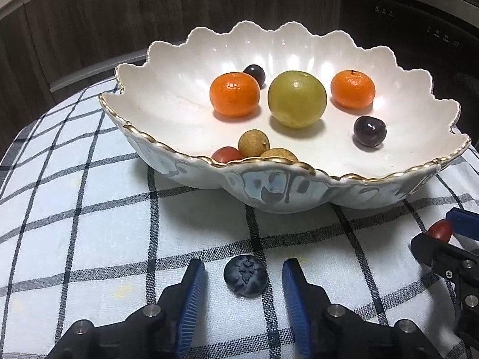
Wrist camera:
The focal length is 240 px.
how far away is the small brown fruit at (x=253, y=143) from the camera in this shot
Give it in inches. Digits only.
6.1
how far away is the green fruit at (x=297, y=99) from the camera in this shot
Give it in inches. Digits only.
6.4
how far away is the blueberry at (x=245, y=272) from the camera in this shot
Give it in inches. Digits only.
4.5
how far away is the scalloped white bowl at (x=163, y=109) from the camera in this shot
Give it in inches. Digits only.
7.5
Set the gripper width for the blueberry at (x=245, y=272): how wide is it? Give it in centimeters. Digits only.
2.2
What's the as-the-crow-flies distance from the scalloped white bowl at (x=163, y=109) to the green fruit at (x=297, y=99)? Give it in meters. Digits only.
0.112
